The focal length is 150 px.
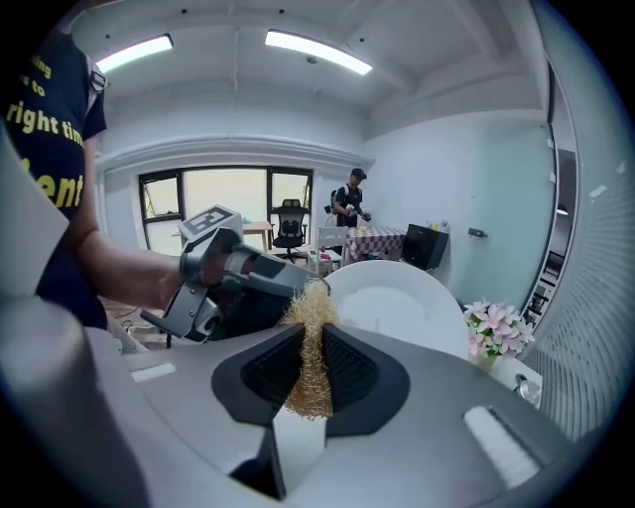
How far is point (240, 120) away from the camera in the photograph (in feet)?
6.198

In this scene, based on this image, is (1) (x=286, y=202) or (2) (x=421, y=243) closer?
(2) (x=421, y=243)

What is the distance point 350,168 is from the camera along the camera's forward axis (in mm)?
3070

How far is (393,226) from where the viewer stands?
247.2cm

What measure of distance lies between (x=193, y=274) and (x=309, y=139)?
3.118 meters

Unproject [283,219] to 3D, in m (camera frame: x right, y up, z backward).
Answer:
(-0.641, 0.589, -2.832)

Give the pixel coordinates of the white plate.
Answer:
(397, 303)

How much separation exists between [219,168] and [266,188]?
982 millimetres

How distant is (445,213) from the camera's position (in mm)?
1586

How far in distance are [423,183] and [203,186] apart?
373.8cm

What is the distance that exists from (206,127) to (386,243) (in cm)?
336.4

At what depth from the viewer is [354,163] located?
292.6 cm

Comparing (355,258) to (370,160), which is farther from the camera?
(370,160)

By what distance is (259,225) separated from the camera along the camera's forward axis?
2231mm

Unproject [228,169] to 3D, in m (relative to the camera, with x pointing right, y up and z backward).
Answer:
(-1.652, 1.528, -2.386)

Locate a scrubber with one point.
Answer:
(313, 349)

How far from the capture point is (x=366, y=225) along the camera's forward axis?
3.076 meters

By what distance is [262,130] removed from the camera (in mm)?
2083

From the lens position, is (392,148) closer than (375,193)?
Yes
